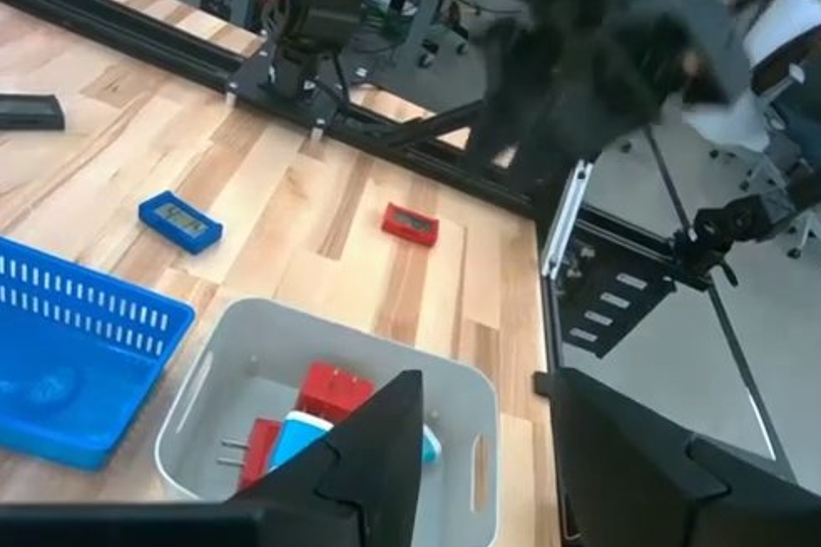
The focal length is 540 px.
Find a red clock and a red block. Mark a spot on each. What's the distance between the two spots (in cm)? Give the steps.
Red clock: at (405, 224), depth ~ 60.5 cm
Red block: at (335, 390), depth ~ 36.6 cm
Gap in the image plane ~ 14.7 cm
Depth gap = 60.5 - 36.6 = 23.9 cm
Straight-line distance = sqrt(gap in the image plane**2 + depth gap**2) = sqrt(14.7**2 + 23.9**2) = 28.1 cm
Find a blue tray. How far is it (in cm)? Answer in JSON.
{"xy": [42, 340], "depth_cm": 36.6}
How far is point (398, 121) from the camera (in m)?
0.785
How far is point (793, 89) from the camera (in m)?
3.624
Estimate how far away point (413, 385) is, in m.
0.097
